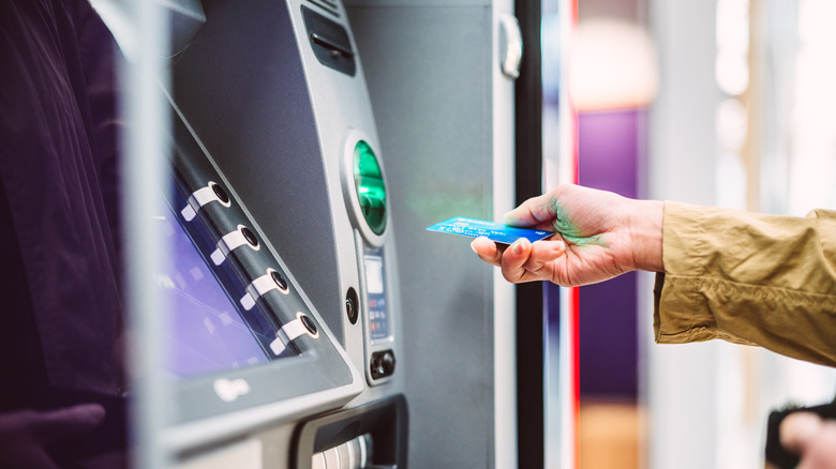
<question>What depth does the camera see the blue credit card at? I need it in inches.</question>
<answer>29 inches, roughly.</answer>
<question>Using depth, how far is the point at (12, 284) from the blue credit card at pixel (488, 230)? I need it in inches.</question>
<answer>approx 12 inches</answer>
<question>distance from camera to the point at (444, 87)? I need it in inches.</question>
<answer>33 inches, roughly.</answer>
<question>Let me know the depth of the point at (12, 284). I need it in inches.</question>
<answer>About 23 inches.</answer>
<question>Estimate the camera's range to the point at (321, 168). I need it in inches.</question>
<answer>The point at (321, 168) sits about 29 inches away.</answer>
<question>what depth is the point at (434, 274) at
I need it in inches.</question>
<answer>That's 33 inches.</answer>
